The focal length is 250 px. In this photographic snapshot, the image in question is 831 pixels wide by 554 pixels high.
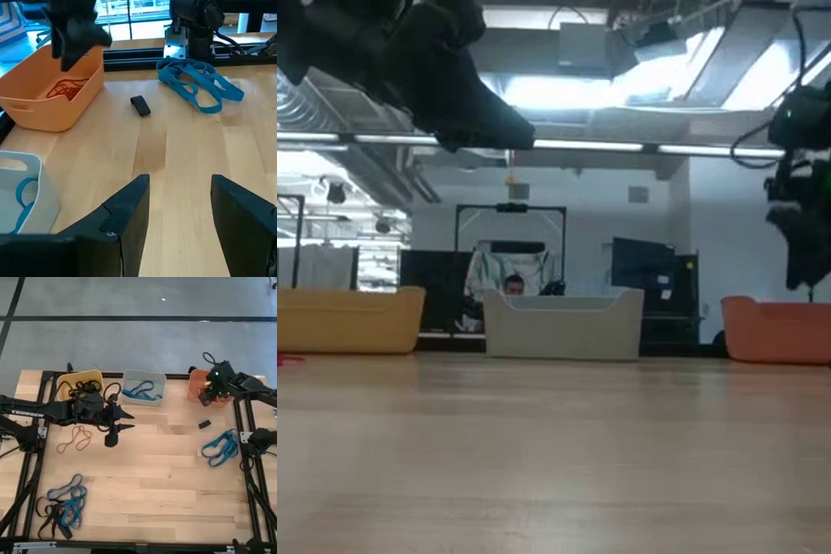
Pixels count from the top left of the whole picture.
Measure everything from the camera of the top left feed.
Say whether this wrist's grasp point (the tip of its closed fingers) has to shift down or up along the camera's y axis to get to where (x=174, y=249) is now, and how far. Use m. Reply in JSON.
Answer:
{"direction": "down", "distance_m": 0.103}

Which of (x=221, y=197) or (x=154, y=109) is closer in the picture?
(x=221, y=197)

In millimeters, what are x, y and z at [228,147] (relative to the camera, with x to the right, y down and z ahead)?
(135, 13, 365)

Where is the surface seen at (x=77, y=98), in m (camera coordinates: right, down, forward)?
(-0.103, -0.067, 0.435)

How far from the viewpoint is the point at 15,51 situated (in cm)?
299.5

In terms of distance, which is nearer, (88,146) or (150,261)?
(150,261)

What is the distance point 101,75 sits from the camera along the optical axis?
0.510 meters

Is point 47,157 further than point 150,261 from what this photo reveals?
Yes

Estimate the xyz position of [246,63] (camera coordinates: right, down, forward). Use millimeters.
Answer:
(235, -163, 522)

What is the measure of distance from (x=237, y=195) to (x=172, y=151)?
0.296 metres

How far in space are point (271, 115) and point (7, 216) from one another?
1.384 ft

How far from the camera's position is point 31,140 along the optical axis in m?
0.442

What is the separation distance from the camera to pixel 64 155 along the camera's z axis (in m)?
0.404

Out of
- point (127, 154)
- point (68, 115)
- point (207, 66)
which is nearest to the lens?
point (127, 154)

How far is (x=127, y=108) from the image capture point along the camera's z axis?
1.546ft

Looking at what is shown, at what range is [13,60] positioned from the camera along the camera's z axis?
2.849 metres

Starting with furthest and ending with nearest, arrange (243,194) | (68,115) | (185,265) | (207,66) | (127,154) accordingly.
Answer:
(207,66) → (68,115) → (127,154) → (185,265) → (243,194)

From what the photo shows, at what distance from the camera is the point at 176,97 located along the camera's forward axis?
0.474 meters

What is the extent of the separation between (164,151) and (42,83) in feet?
1.053

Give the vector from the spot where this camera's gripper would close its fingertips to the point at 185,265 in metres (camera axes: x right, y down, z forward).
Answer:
(0.030, 0.114, 0.149)

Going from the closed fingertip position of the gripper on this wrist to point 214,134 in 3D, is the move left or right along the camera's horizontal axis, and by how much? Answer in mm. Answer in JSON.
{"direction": "right", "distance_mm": 101}

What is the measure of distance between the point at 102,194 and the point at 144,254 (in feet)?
0.333

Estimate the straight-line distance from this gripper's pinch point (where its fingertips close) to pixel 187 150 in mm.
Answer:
271

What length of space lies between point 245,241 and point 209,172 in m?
0.278

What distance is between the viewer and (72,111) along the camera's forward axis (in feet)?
1.421

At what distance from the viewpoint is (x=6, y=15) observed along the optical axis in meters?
2.975

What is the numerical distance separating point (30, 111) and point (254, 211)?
1.334 feet
